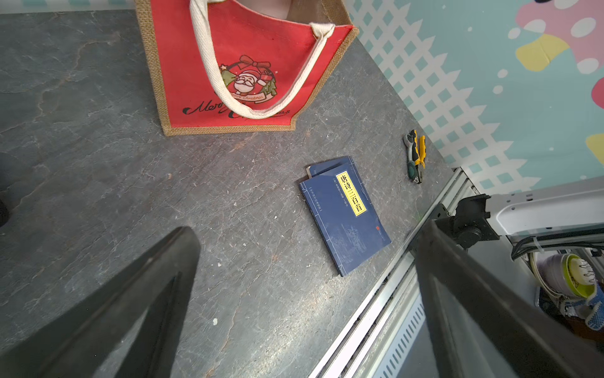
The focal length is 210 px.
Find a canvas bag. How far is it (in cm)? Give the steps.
Location: (242, 67)
Edges: (149, 67), (334, 67)
Size in the image = 334 - 149 = 185 px
Actual size ≈ 24.0 cm
Distance = focal length * actual size / size in the image = 210 * 24.0 / 185 = 27.2 cm
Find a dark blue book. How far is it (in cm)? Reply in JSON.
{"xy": [349, 223], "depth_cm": 42.6}
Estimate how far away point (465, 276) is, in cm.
6.7
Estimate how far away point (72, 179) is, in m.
0.28
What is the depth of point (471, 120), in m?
0.59
